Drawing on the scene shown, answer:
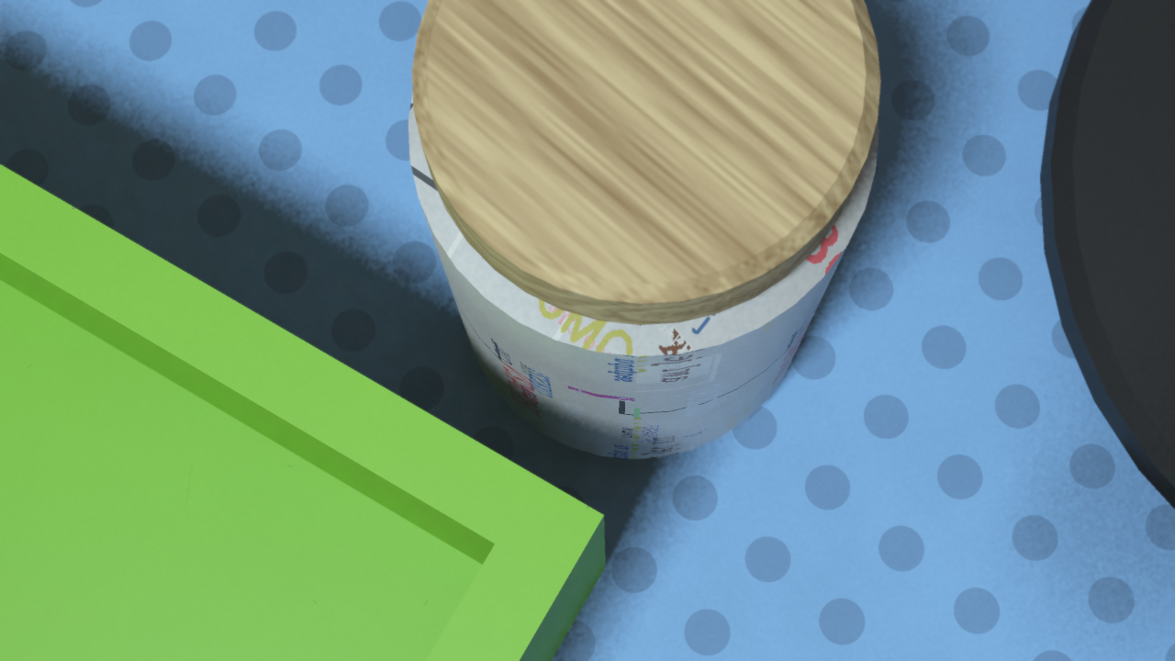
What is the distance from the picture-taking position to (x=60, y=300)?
10.71 inches

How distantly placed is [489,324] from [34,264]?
2.45 inches

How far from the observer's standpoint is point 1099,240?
12.02 inches

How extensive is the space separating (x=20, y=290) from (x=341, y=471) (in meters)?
0.075

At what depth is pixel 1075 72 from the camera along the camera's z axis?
1.029 ft

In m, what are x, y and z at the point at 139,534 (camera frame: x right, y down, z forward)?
(-0.077, 0.035, 0.307)

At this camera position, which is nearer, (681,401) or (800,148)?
(800,148)

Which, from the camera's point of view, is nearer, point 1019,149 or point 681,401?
point 681,401

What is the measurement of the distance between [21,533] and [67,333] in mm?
36

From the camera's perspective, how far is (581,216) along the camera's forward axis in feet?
0.676

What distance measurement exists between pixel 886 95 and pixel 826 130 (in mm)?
123

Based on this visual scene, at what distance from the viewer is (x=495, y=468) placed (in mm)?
237

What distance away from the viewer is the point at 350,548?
307mm

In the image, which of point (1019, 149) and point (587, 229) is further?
point (1019, 149)

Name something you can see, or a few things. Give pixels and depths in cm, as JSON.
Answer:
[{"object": "jar", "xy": [642, 199], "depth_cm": 20.6}]

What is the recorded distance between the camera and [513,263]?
0.207 meters

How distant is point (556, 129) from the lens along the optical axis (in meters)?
0.208

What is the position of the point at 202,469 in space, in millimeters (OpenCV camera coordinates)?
(-66, 24, 310)
